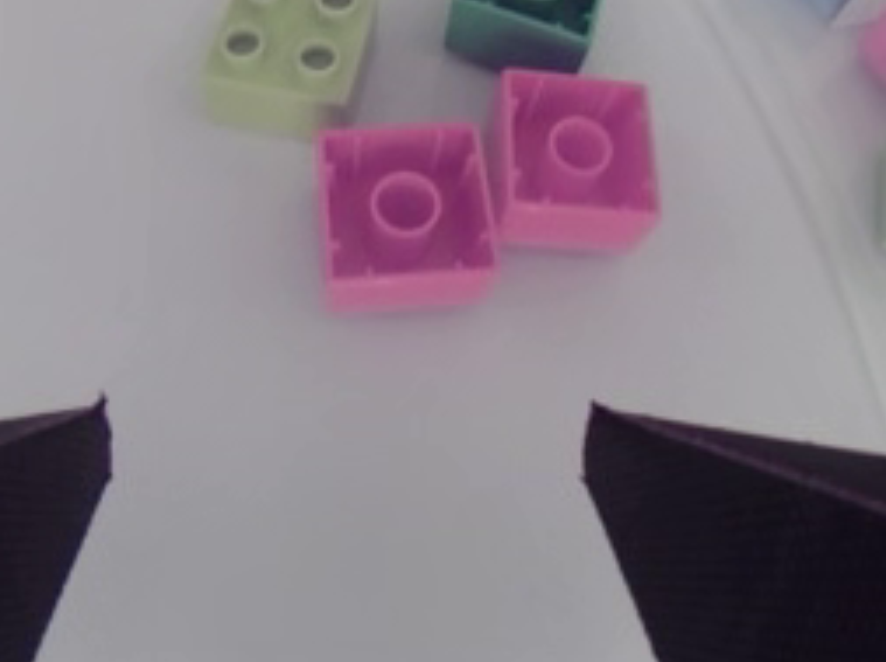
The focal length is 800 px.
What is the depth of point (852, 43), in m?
0.194
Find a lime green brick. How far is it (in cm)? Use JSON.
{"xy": [285, 68], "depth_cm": 16.1}
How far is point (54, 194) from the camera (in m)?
0.169
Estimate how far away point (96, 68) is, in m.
0.183
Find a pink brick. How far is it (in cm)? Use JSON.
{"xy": [407, 243], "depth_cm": 14.5}
